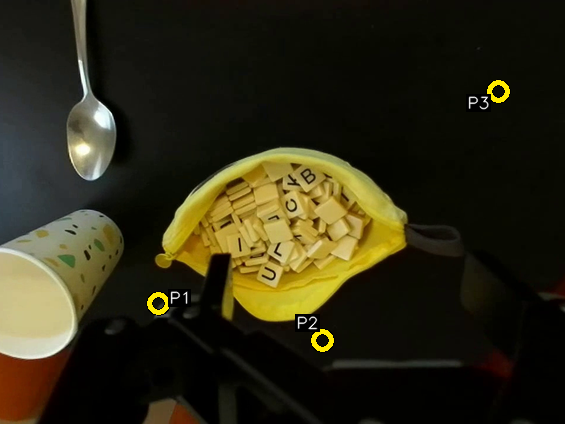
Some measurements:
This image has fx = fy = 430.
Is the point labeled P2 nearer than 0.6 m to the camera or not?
yes
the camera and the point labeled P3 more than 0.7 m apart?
no
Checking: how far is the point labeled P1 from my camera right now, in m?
From the lens, the point labeled P1 is about 0.411 m away.
